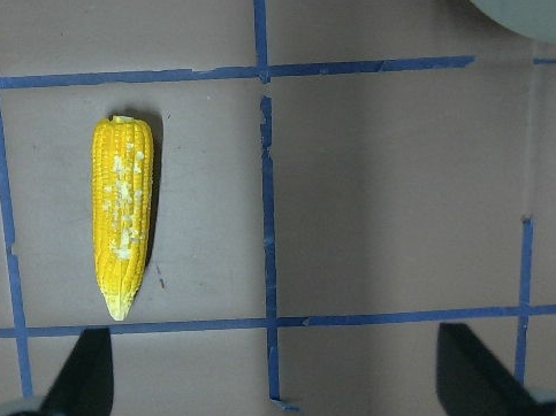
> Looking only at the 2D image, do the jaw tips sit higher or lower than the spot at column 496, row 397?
higher
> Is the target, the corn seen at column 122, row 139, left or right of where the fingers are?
left
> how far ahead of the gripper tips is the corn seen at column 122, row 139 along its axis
0.281 m
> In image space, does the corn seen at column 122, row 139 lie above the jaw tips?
yes
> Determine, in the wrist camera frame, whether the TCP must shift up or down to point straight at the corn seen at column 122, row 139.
up
